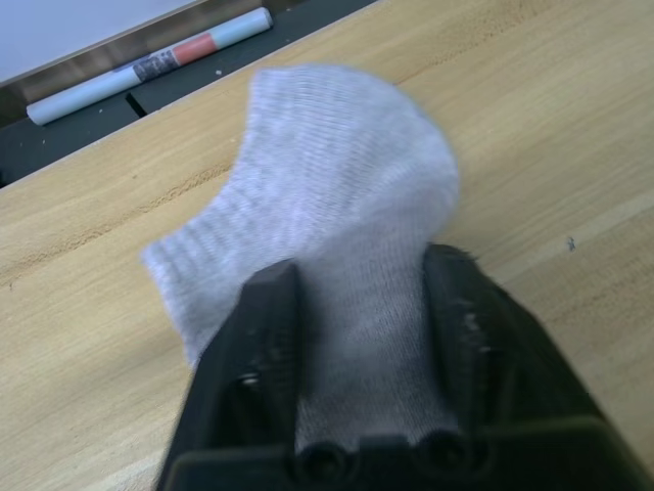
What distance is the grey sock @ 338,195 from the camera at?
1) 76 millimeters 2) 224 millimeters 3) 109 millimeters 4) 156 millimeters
3
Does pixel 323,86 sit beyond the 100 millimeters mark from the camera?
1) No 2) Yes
2
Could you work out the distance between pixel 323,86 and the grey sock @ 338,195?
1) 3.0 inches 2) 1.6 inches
2
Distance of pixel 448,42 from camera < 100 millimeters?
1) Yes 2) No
2
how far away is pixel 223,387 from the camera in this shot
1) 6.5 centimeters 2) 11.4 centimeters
1
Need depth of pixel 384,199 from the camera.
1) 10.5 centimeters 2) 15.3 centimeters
1
